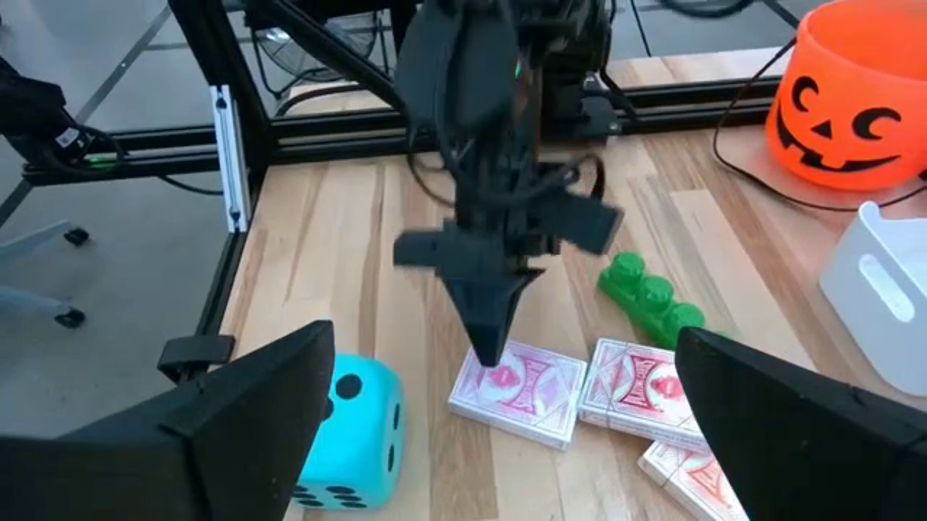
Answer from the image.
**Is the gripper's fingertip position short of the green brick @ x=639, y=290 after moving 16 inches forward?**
No

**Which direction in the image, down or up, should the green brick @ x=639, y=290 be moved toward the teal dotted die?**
Down

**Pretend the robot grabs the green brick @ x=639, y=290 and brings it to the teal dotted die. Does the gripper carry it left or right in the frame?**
Left

